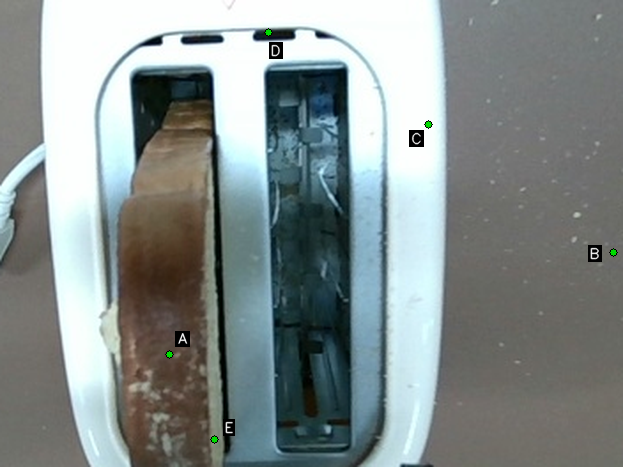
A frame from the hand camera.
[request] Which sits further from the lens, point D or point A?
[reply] point D
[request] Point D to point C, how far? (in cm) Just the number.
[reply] 5.7
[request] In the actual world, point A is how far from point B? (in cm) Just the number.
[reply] 31.9
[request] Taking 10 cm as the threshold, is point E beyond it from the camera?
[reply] yes
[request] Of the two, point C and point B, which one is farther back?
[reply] point B
